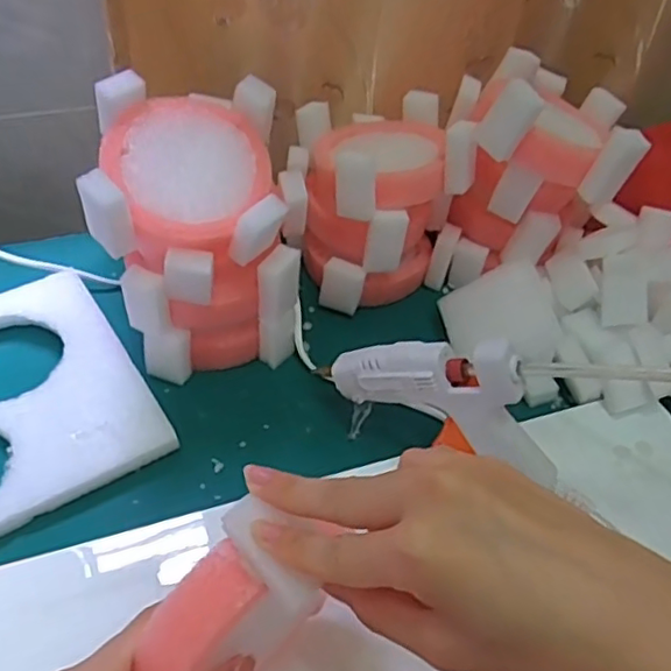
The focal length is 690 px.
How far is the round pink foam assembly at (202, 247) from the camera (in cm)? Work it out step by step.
Opposite edges: (131, 71), (180, 384)
Real size ≈ 20.5 cm
Apparent size = √((180 − 131)² + (384 − 71)²) = 317 px
Depth = focal length × real size ÷ apparent size = 690 × 20.5 ÷ 317 = 44.6 cm
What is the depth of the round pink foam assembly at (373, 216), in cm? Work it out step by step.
Opposite edges: (355, 116), (353, 313)
Real size ≈ 14.8 cm
Apparent size = √((355 − 353)² + (313 − 116)²) = 197 px
Depth = focal length × real size ÷ apparent size = 690 × 14.8 ÷ 197 = 51.8 cm
